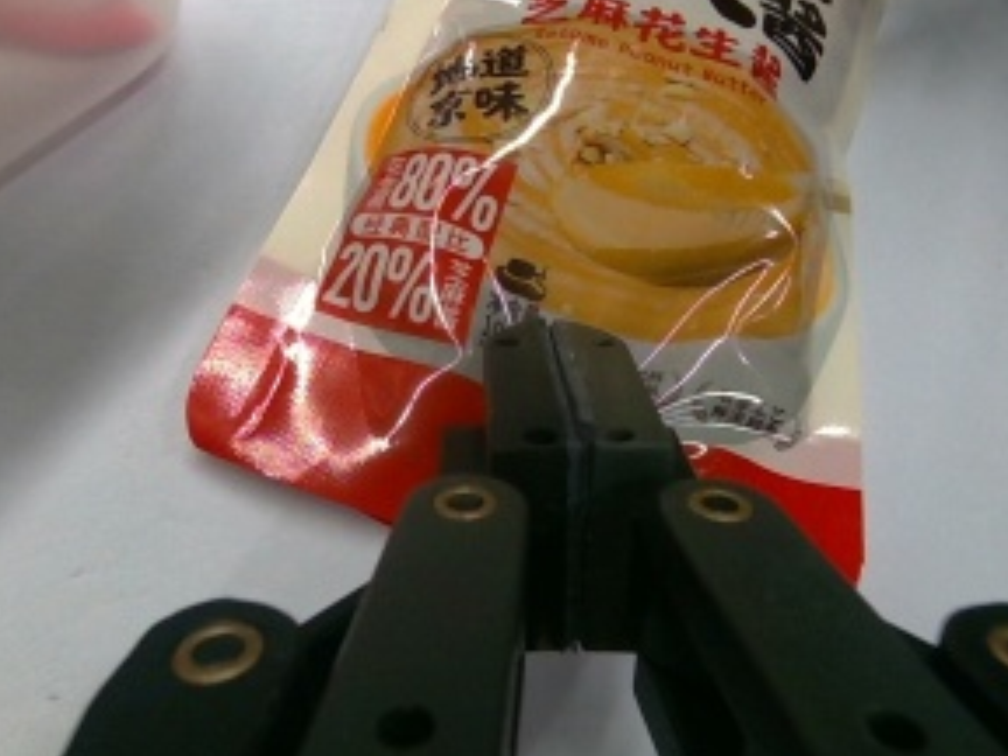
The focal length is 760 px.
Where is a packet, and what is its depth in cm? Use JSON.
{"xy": [575, 159], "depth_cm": 11.3}
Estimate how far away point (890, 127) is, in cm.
15.4
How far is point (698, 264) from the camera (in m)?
0.112
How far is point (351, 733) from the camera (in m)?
0.049
